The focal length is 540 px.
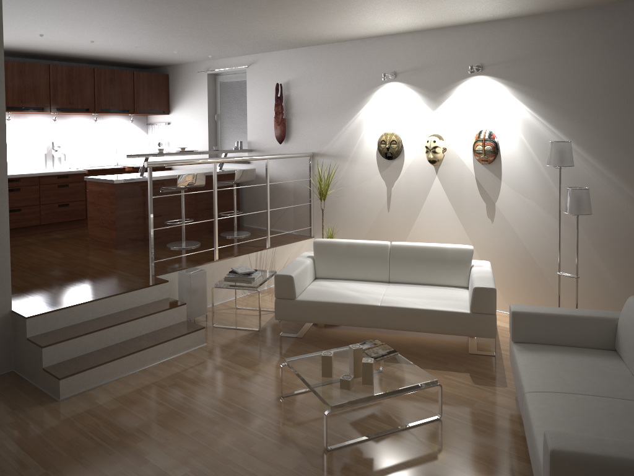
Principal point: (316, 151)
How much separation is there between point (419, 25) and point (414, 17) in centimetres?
38

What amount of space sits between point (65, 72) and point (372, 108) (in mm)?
4219

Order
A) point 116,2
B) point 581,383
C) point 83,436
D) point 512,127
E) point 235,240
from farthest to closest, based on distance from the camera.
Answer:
1. point 235,240
2. point 512,127
3. point 116,2
4. point 83,436
5. point 581,383

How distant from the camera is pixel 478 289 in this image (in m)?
4.10

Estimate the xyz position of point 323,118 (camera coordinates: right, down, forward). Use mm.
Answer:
(79, -401, 6573)

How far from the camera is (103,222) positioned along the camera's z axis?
6.24 metres

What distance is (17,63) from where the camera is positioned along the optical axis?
6.83m

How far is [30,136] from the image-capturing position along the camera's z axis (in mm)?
7565

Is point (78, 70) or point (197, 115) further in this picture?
point (197, 115)

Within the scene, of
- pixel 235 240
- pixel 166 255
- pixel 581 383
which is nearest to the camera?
pixel 581 383

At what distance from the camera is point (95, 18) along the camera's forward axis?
490 cm

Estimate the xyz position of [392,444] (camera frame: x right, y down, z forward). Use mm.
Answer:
(428, 1651, 3059)

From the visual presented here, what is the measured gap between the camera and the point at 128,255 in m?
5.80

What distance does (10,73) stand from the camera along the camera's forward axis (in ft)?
22.2

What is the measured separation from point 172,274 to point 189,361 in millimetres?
1116

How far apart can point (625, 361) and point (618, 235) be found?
1.69 meters

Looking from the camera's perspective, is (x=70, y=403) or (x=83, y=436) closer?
(x=83, y=436)

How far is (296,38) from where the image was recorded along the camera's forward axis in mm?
6054

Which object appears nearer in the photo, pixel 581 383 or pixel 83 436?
pixel 581 383

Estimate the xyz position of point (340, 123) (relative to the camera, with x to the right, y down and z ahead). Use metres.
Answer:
(0.27, -0.33, 6.41)

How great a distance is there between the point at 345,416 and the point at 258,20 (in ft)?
11.2

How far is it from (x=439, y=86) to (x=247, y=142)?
295cm

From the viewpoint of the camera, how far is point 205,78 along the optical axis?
7.99 metres
